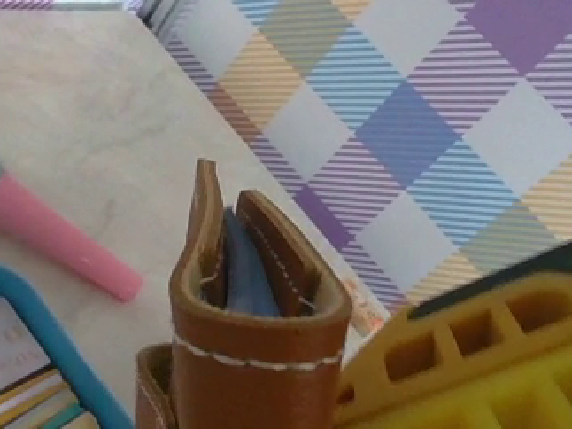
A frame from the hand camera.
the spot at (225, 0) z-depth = 86.6 cm
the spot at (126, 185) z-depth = 62.4 cm
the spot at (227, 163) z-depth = 75.1 cm
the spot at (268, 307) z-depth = 7.8 cm
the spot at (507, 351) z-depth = 11.4 cm
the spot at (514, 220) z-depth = 75.2 cm
